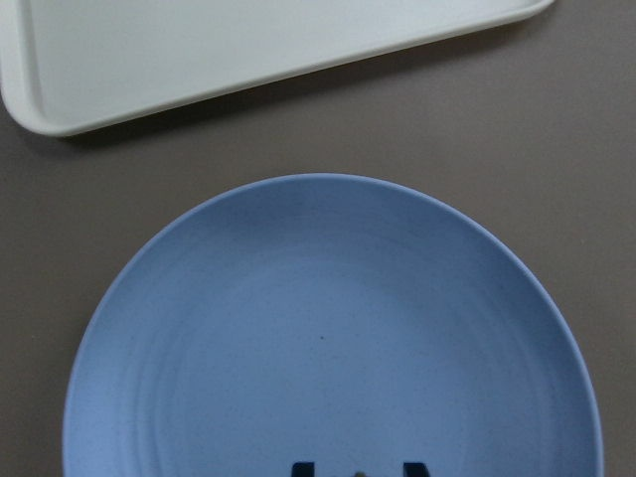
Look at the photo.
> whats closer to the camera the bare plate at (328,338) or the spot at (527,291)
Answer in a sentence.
Of the bare plate at (328,338) and the spot at (527,291), the camera is closer to the spot at (527,291).
